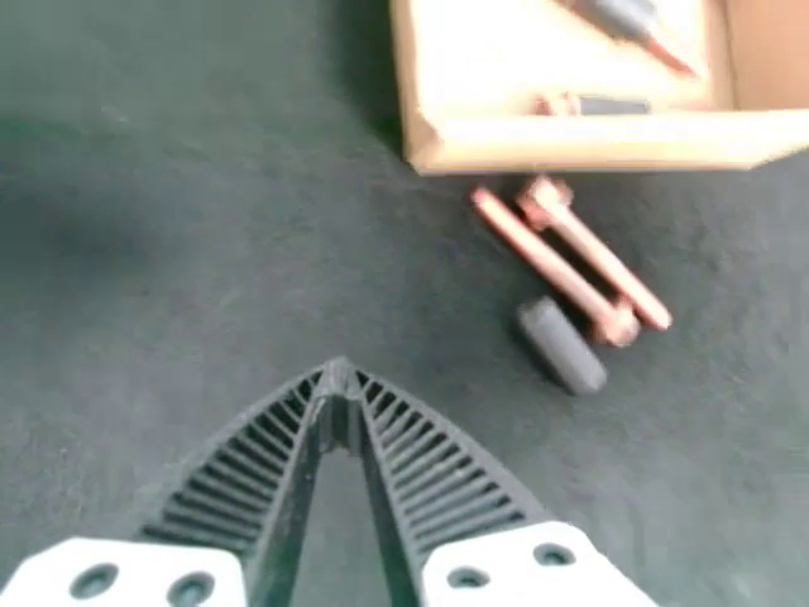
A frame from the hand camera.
Q: Find the true width of the loose sleeve. Report lengths in millimetres. No need to be exact.
A: Around 18mm, I'd say.
Q: What's the camera's distance to the loose sleeve? Report lengths in millimetres. No need to be exact.
A: 205mm.
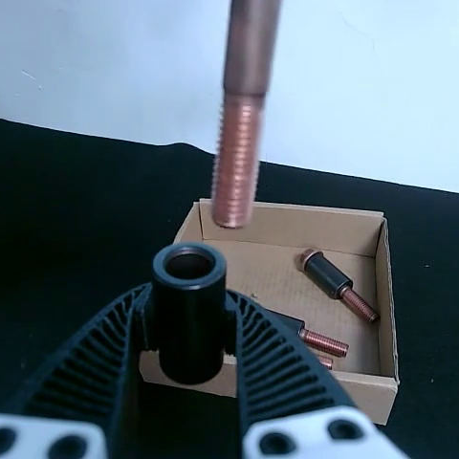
Q: Find the true width of the black sleeve. Report lengths in millimetres. No need to be exact.
A: Around 20mm, I'd say.
Q: What's the camera's distance to the black sleeve? Report lengths in millimetres. No need to be exact.
A: 115mm.
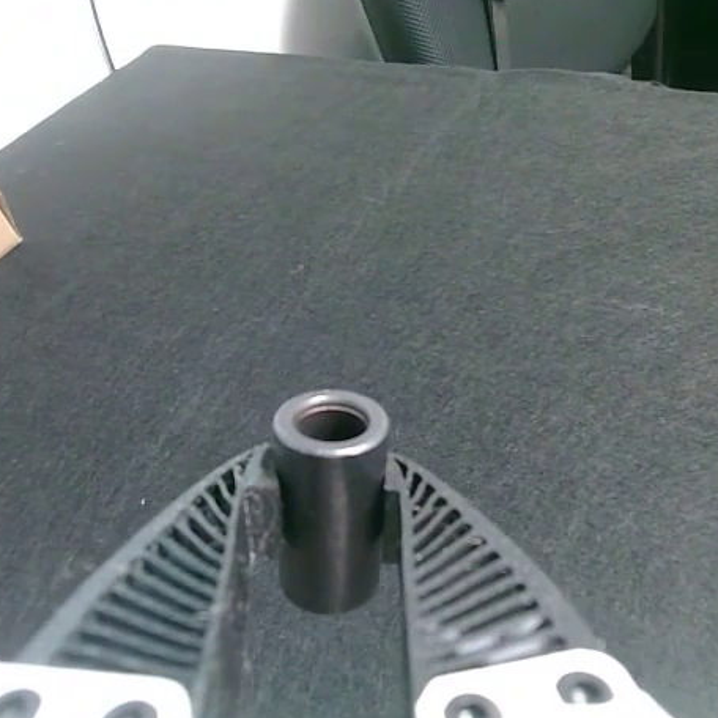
Q: Find the true width of the sleeve. Report lengths in millimetres. No need to be exact.
A: Around 17mm, I'd say.
Q: What's the camera's distance to the sleeve? Report lengths in millimetres. No need to be exact.
A: 122mm.
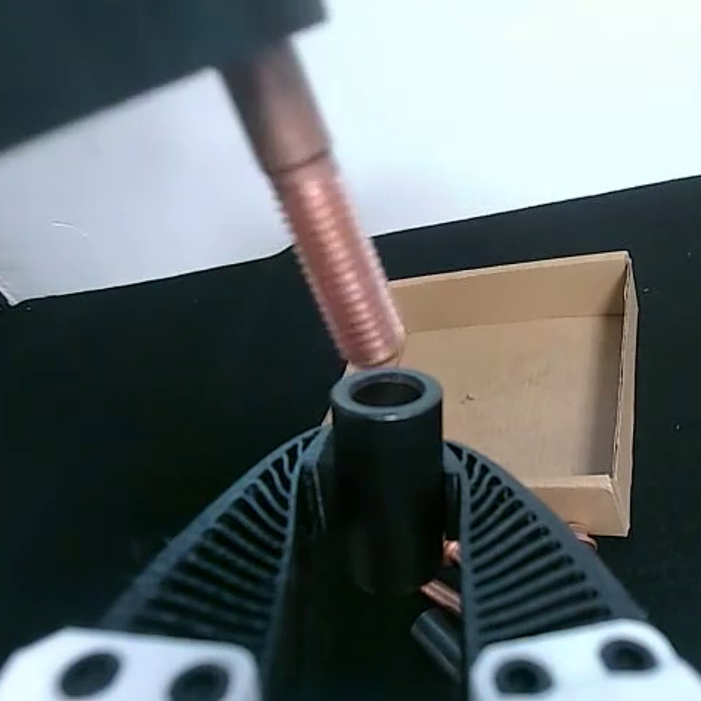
Q: What's the camera's distance to the open box? Report lengths in millimetres. No need to be exact.
A: 381mm.
